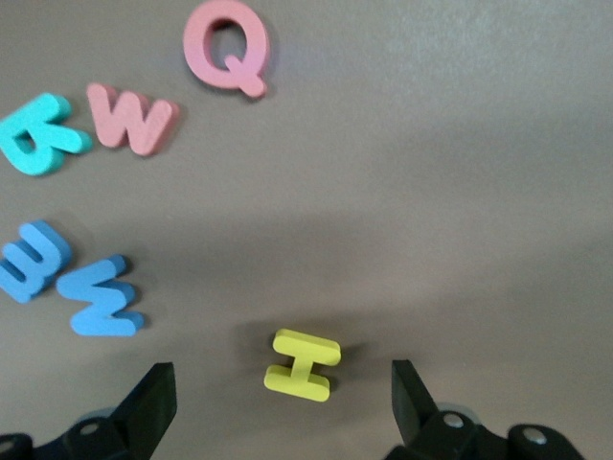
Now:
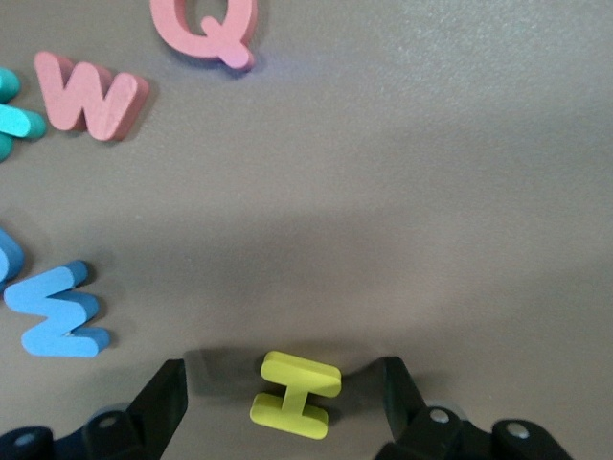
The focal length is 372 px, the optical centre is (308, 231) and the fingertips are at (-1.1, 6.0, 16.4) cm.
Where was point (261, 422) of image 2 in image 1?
[273, 388]
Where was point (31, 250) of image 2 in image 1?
[77, 246]
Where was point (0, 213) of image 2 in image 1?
[53, 215]
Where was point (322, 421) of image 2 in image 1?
[324, 386]
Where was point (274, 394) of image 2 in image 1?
[284, 365]
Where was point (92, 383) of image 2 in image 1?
[129, 359]
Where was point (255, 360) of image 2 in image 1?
[268, 336]
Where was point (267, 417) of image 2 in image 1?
[278, 383]
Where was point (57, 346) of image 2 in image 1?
[101, 327]
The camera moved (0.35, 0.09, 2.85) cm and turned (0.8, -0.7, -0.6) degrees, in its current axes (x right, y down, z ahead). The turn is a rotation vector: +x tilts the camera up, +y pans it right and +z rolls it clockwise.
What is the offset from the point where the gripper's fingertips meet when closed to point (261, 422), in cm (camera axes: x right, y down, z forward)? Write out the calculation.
Match in image 1: (273, 388)
Lens distortion: small
With the camera's turn undone = (273, 388) rotated by (-0.8, 0.7, 0.6) degrees = (276, 394)
Parallax in y = 394 − 422 = -28 px
Pixels from centre = 394 − 231 = 163 px
Depth = (focal length × move down − pixels from centre × move ahead) / parallax = (372 × 0.09 − 163 × 2.85) / (-28) = (33.48 − 464.55) / (-28) = -431.07 / (-28) = 15.4 cm
Right of the camera = (x − centre x) × depth / focal length = (261 − 308) × 15.4 / 372 = -1.9 cm
Down from the camera = (y − centre y) × depth / focal length = (422 − 231) × 15.4 / 372 = 7.9 cm
From the fingertips = (right, down, depth) − fingertips = (-1.9, 7.9, 15.4) − (-1.1, 6.0, 16.4) = (-0.8, 1.9, -1.0) cm
Between the fingers? no
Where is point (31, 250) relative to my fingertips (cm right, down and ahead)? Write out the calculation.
Match in image 1: (77, 246)
Lens distortion: small
With the camera's turn undone = (77, 246) rotated by (-0.8, 0.7, 0.6) degrees = (83, 249)
Parallax in x = 83 − 31 = 52 px
Pixels from centre = 83 − 308 = -225 px
Depth = (focal length × move right − pixels from centre × move ahead) / parallax = (372 × 0.35 − (-225) × 2.85) / 52 = (130.2 − (-641.25)) / 52 = 771.45 / 52 = 14.8 cm
Right of the camera ≈ -11.2 cm
Down from the camera ≈ 0.8 cm
From the fingertips = (right, down, depth) − fingertips = (-11.2, 0.8, 14.8) − (-1.1, 6.0, 16.4) = (-10.1, -5.2, -1.6) cm
Between the fingers? no
